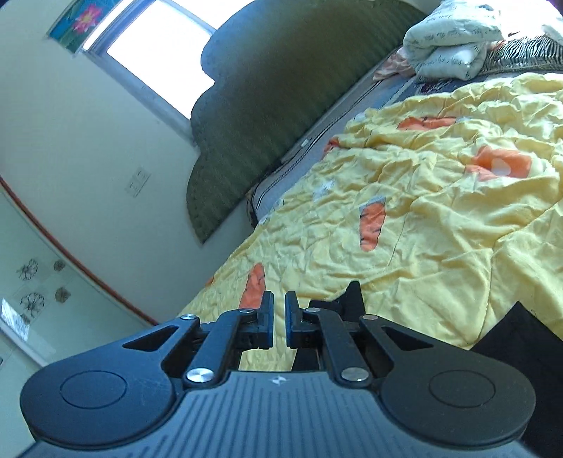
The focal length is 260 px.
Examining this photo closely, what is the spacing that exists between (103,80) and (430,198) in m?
1.74

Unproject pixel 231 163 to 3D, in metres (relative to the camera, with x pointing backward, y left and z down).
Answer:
(-1.370, 0.249, -0.385)

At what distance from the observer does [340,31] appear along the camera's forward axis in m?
1.18

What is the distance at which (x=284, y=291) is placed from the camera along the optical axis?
411 mm

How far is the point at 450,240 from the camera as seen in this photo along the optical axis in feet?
0.70

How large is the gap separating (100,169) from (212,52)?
3.093 feet

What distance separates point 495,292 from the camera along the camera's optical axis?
14.8cm

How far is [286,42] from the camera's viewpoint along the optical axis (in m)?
1.17

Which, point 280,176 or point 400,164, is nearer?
point 400,164

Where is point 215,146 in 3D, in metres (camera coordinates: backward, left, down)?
(-1.327, 0.335, -0.472)

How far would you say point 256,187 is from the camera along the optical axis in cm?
130.8

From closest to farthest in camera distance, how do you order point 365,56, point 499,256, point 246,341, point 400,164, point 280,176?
1. point 246,341
2. point 499,256
3. point 400,164
4. point 280,176
5. point 365,56

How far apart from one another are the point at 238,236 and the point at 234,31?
1204 mm

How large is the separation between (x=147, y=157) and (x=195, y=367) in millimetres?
1544

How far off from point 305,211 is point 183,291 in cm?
133.5

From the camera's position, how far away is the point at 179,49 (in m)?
1.18

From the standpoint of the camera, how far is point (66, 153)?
1216 millimetres

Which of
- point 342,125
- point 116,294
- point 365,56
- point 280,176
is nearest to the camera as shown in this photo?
point 342,125

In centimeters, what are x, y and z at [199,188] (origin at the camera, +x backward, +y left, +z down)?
(-139.3, 43.2, -25.4)

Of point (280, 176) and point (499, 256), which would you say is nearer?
point (499, 256)

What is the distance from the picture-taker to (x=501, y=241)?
161 mm

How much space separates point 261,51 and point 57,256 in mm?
1821
